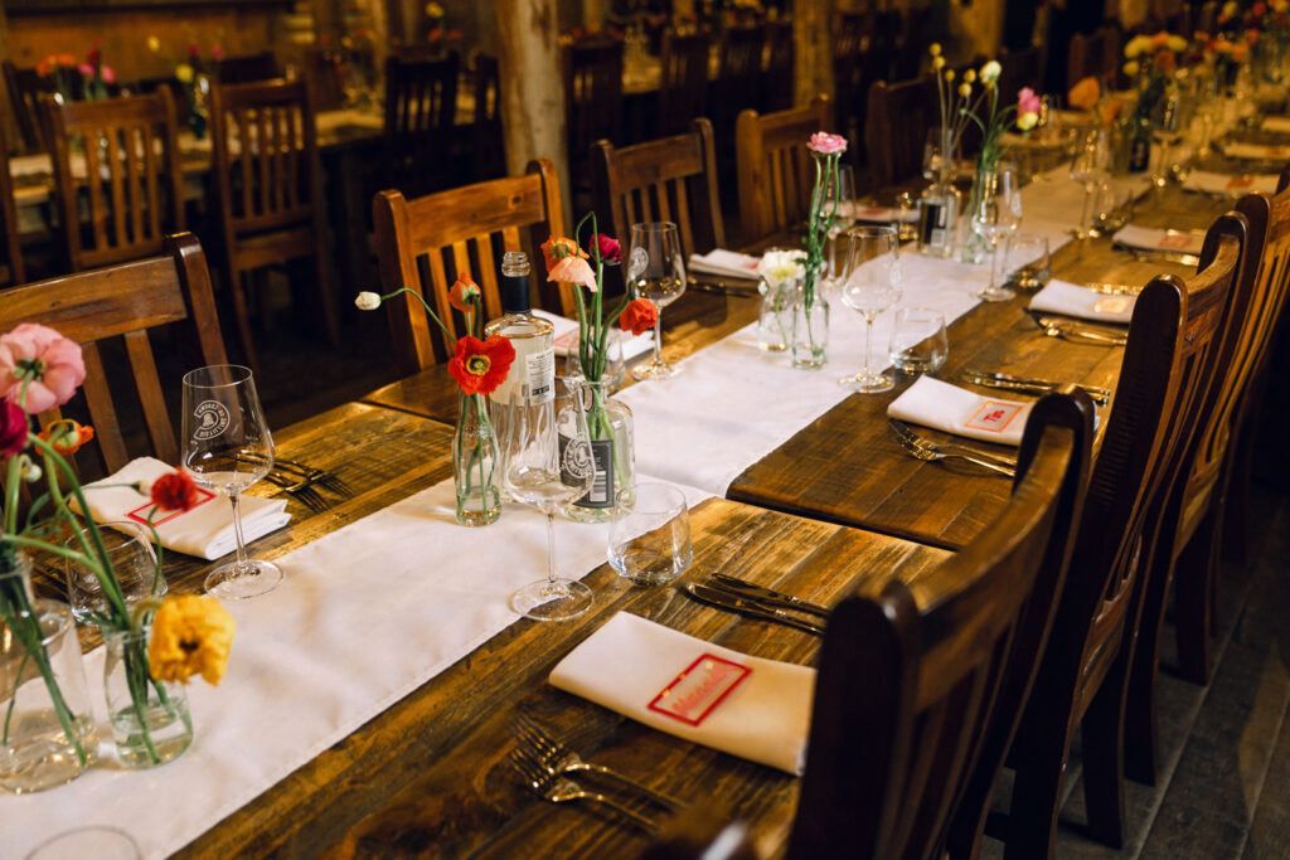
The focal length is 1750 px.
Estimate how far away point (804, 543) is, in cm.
160.7
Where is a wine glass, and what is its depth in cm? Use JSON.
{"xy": [551, 485], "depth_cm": 151.7}
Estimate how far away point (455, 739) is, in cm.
132.9
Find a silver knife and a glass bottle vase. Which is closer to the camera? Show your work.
Silver knife: pixel (747, 607), depth ≈ 149.1 cm
Glass bottle vase: pixel (142, 704), depth ≈ 128.2 cm
Compare the depths: 128.2 < 149.1
Closer: glass bottle vase
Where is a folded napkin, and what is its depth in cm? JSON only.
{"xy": [694, 698], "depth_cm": 135.6}
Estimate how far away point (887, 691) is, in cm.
99.7
